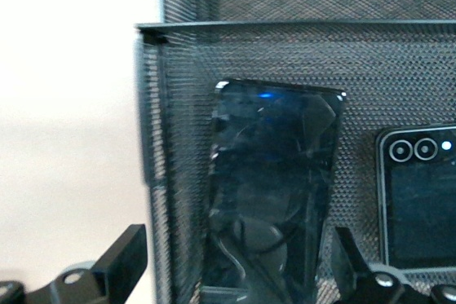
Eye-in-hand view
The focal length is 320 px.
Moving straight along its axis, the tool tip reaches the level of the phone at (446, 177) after 0.3 inches.
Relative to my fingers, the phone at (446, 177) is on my right.
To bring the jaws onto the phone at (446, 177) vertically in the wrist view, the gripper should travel 1.1 inches up.
